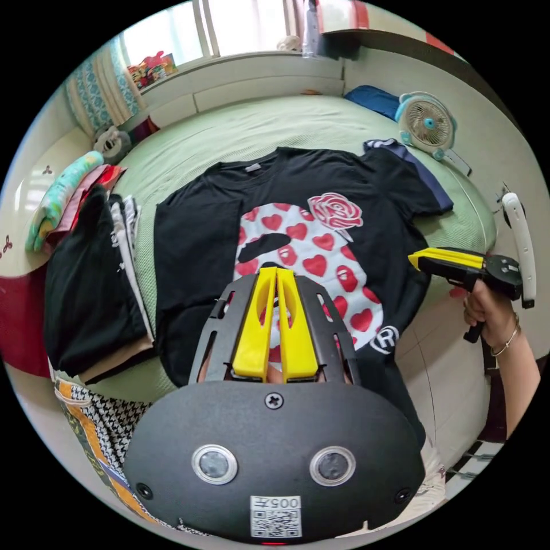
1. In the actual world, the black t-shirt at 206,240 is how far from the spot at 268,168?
287 millimeters.
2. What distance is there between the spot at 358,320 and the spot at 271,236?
249 millimeters.
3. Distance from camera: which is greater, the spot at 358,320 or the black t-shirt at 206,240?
The black t-shirt at 206,240.
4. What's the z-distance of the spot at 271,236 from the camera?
344 millimeters.
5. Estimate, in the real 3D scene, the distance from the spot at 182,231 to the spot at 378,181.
550 millimeters.
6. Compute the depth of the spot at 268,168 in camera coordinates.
419 millimeters.
